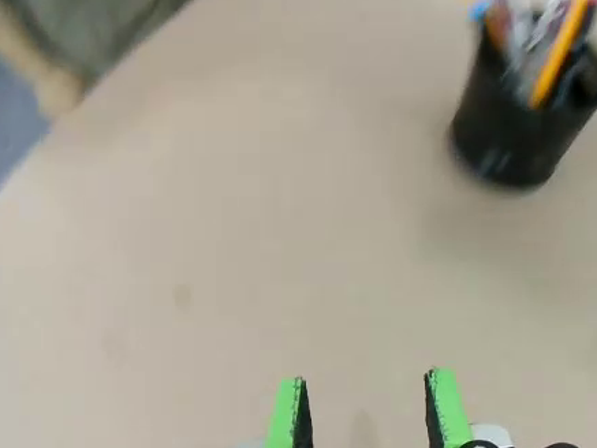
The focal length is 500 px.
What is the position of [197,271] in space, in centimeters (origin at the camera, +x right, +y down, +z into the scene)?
(-6.3, 2.9, 30.5)

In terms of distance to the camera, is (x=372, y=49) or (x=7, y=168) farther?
(x=7, y=168)

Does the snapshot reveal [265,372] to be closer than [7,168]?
Yes

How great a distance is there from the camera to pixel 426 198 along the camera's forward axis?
31.1 centimetres

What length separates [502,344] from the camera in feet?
0.885

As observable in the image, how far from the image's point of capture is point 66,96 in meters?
0.596

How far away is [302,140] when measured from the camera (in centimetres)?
33.6

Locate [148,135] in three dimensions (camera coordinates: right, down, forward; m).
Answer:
(-0.110, -0.065, 0.349)

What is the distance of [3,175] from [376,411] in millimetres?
1569

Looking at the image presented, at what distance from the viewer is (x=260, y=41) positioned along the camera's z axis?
1.236 ft

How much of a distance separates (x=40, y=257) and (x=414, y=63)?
307mm

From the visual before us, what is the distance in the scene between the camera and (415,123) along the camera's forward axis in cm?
33.5

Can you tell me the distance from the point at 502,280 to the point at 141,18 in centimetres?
51.8

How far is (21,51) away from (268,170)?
42.3 cm

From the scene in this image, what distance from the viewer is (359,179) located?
0.320 m

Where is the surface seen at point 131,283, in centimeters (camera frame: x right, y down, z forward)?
(-10.7, 3.6, 30.5)

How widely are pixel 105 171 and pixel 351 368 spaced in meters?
0.219

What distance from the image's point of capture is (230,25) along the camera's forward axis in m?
0.388

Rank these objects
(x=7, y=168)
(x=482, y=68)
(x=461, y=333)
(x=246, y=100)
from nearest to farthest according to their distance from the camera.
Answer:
(x=482, y=68) → (x=461, y=333) → (x=246, y=100) → (x=7, y=168)

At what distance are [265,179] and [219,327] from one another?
0.330 feet

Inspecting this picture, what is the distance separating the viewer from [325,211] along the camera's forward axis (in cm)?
31.3

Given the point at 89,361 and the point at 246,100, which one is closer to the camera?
the point at 89,361

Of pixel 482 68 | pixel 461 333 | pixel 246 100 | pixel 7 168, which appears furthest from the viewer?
pixel 7 168
